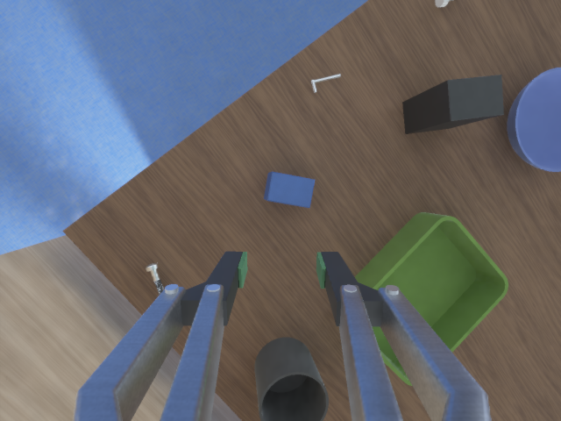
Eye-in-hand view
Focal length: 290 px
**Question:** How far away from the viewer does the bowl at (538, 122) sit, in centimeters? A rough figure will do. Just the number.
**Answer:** 44

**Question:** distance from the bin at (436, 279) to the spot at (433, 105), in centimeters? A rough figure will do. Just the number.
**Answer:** 25

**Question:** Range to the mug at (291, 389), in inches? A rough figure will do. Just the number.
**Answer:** 16

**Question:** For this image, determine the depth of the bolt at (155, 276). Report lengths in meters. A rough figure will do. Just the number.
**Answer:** 0.36

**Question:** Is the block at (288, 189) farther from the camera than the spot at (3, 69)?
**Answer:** No.

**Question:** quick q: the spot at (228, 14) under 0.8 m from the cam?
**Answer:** No.

